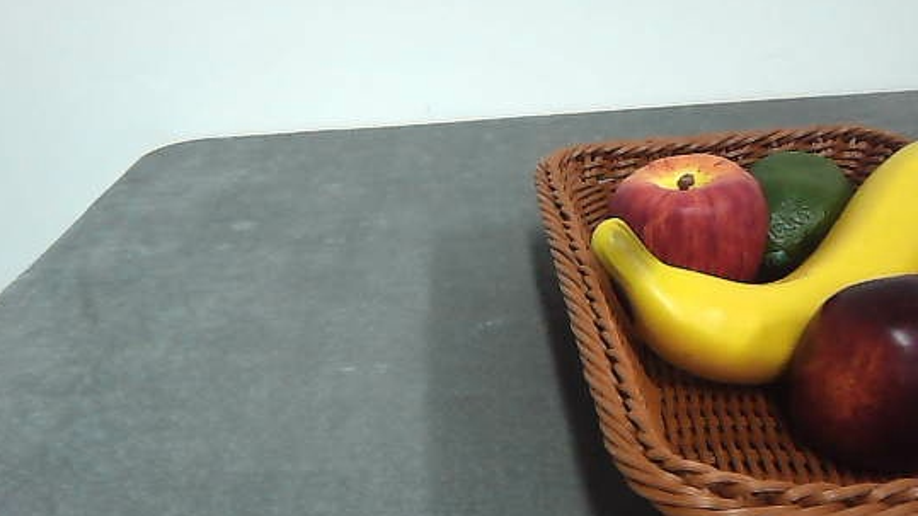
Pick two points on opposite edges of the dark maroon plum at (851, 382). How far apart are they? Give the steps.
True span: about 6.2 cm
Endpoints: (851, 286), (851, 467)
Apparent span = 467 - 286 = 181 px
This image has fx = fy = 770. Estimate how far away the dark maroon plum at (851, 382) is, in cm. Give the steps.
Depth = focal length * true span / apparent span = 770 * 6.2 / 181 = 26.4 cm
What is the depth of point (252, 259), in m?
0.489
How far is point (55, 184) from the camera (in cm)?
75.1
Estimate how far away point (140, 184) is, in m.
0.650
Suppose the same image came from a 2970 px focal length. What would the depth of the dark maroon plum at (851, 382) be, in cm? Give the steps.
Depth = focal length * true span / apparent span = 2970 * 6.2 / 181 = 101.7 cm
